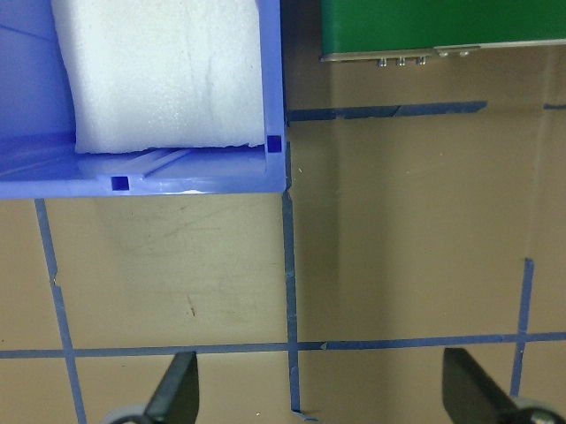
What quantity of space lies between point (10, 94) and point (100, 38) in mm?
85

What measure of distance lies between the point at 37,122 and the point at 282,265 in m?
0.244

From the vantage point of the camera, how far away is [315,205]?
39.6cm

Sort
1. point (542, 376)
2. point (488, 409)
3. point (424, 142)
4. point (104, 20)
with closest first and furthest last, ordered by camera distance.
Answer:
point (488, 409), point (104, 20), point (424, 142), point (542, 376)

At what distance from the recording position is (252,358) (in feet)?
1.446

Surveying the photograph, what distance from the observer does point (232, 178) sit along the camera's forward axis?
0.817 ft

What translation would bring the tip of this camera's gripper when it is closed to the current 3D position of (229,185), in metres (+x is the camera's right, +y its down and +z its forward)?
(-0.046, -0.074, 0.089)

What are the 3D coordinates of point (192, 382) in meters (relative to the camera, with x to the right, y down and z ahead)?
(-0.031, 0.057, 0.138)

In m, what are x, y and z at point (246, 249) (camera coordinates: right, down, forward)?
(-0.039, 0.036, 0.409)

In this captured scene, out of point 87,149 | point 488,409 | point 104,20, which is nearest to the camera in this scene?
point 488,409

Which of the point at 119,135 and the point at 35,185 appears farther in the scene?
the point at 119,135

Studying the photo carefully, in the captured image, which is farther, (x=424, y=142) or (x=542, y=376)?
(x=542, y=376)

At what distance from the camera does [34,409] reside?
461mm

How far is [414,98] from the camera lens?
37.0 cm

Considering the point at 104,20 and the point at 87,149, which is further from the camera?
the point at 87,149

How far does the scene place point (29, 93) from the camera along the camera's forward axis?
0.301 meters

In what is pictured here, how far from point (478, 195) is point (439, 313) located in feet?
0.418

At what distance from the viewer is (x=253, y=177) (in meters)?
0.248

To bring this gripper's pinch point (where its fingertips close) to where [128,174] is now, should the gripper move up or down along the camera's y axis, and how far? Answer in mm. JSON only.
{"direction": "up", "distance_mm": 81}

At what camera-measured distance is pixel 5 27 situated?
27.7 cm

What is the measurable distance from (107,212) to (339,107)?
0.244 m

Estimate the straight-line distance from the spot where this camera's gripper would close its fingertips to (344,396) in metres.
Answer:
0.330

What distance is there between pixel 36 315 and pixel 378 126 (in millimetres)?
398

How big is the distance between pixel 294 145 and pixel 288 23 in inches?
4.12

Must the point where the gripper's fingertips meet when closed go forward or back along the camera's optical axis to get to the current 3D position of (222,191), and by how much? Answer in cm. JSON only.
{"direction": "forward", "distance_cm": 8.9}

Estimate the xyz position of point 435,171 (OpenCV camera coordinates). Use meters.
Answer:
(0.142, -0.040, 0.387)

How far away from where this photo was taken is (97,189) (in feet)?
0.827
